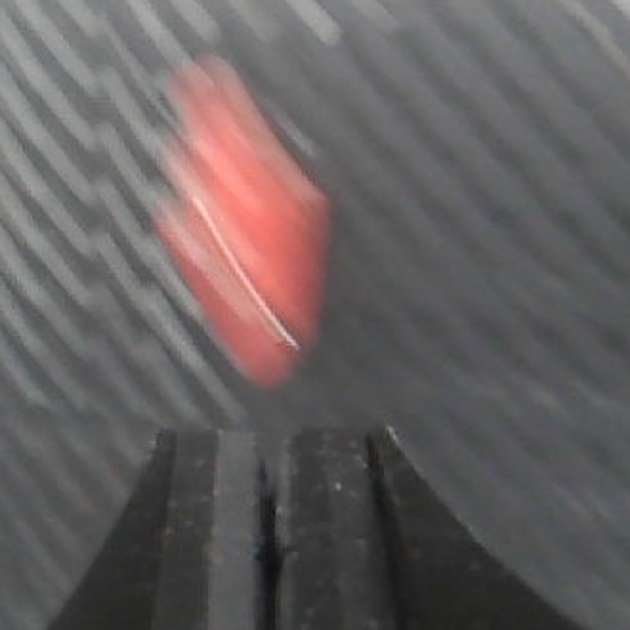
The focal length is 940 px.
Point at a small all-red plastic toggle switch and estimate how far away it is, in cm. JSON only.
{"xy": [247, 222], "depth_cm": 27.1}
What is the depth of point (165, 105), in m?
0.28
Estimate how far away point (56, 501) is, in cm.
30.9
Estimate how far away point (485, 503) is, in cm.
28.2
